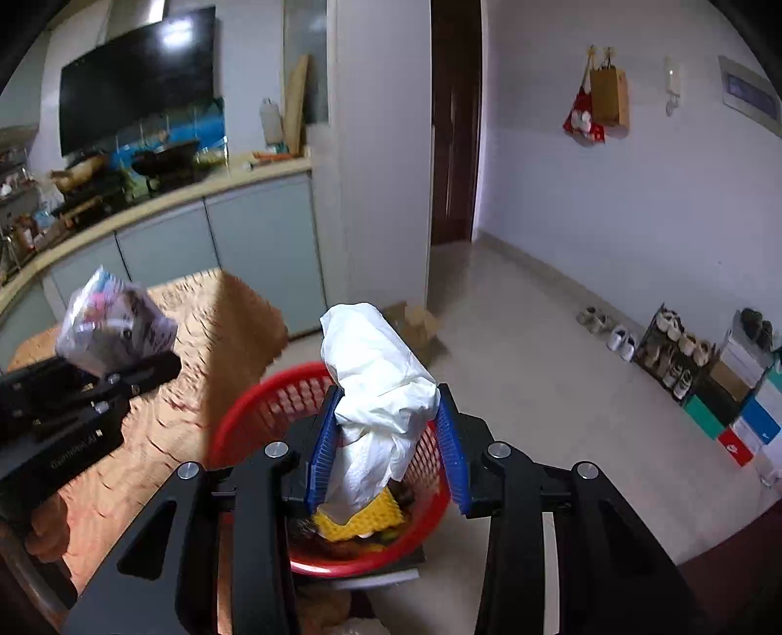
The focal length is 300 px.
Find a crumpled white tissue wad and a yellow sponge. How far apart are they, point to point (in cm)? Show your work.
Crumpled white tissue wad: pixel (381, 386), depth ≈ 9.9 cm
Yellow sponge: pixel (362, 520), depth ≈ 21.7 cm
Difference in the image plane ≈ 15.1 cm
Depth difference = 21.7 − 9.9 = 11.8 cm
Total distance = √(difference in the image plane² + depth difference²) = √(15.1² + 11.8²) = 19.2 cm
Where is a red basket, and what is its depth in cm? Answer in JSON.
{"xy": [254, 415], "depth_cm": 26.4}
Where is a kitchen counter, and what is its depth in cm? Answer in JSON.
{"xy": [162, 205], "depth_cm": 73.1}
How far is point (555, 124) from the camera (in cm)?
129.1
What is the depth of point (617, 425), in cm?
90.0
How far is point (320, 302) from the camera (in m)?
1.274
